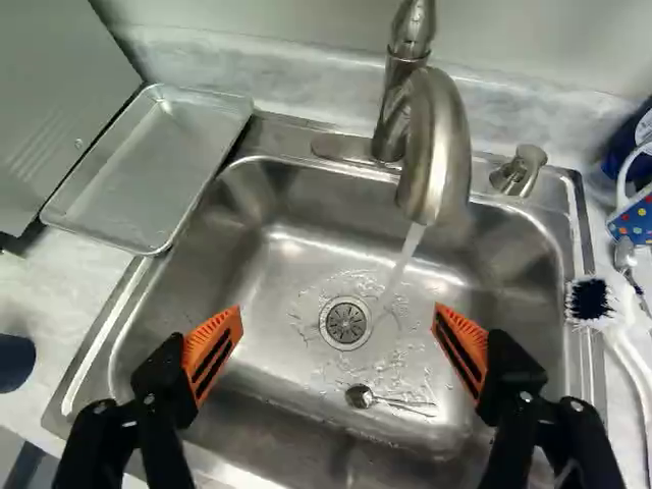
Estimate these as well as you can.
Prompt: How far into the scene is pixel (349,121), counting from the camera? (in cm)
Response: ~44.1 centimetres

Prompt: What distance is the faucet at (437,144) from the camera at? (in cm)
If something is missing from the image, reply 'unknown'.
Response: ~15.9 centimetres

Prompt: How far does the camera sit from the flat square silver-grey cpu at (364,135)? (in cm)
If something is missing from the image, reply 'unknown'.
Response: unknown

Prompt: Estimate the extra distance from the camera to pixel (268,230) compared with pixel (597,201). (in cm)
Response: ~18.8 centimetres

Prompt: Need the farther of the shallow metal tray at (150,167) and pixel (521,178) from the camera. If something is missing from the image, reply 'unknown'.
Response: the shallow metal tray at (150,167)

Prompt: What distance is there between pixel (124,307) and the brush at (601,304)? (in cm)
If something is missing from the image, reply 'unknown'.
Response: ~59.9 centimetres

